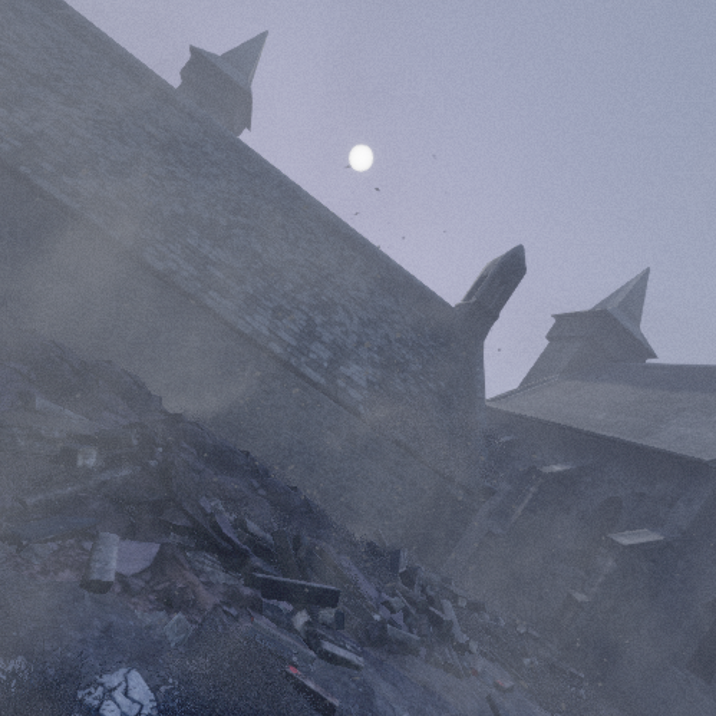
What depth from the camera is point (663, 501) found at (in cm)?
1351

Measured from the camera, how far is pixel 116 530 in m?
4.73

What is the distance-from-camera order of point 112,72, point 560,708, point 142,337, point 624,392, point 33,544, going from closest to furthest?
point 33,544 → point 560,708 → point 142,337 → point 112,72 → point 624,392

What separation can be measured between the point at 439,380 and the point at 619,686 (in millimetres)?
9619

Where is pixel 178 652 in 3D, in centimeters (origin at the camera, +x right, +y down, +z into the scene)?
(-156, 255, 379)

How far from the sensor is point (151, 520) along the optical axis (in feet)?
17.0

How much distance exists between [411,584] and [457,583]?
4191 mm

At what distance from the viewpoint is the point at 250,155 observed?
1829 centimetres

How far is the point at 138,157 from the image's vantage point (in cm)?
1387

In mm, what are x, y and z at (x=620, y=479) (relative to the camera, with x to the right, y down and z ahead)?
(8523, 4011, 15196)

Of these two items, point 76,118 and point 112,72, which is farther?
point 112,72

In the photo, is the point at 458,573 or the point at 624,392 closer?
the point at 458,573

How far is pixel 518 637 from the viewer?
38.2 ft

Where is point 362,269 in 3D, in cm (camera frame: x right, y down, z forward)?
(13, -336, 1780)

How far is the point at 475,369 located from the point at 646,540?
780 centimetres

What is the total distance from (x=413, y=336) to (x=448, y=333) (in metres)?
2.32

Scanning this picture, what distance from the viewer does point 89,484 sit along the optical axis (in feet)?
15.9

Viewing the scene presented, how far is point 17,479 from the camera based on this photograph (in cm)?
442

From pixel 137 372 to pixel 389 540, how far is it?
8389 mm

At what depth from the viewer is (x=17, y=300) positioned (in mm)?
10337

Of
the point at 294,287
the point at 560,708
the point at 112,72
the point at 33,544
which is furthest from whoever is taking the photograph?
the point at 112,72

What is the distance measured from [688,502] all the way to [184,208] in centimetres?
1658

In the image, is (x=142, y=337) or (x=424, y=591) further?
(x=142, y=337)
